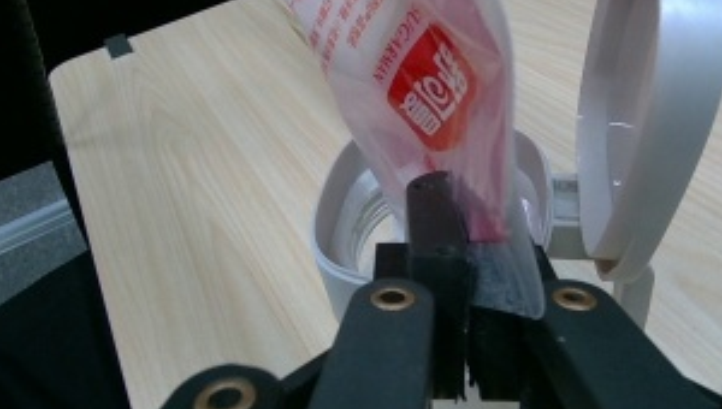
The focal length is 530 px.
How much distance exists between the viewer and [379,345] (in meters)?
0.064

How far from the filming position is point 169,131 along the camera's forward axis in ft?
1.325

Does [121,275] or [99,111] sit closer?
[121,275]

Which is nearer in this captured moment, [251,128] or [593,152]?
[593,152]

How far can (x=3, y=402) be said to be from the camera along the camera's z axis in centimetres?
33.2

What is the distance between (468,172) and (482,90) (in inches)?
0.59

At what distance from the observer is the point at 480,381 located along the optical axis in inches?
3.10

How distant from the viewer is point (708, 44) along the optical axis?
0.083 metres

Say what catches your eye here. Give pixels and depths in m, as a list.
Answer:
- small white container (335, 244): 0.177 m

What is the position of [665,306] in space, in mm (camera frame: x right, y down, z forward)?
(141, 48, 232)

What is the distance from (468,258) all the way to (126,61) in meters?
0.499

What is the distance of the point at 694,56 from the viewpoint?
0.083 m

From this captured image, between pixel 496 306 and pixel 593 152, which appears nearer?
pixel 496 306

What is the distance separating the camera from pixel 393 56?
0.102 meters

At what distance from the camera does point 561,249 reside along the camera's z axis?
15.3cm

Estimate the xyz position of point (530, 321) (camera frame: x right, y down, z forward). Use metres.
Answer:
(0.024, 0.016, 0.072)

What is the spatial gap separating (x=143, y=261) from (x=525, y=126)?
0.821ft

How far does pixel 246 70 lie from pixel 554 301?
415mm
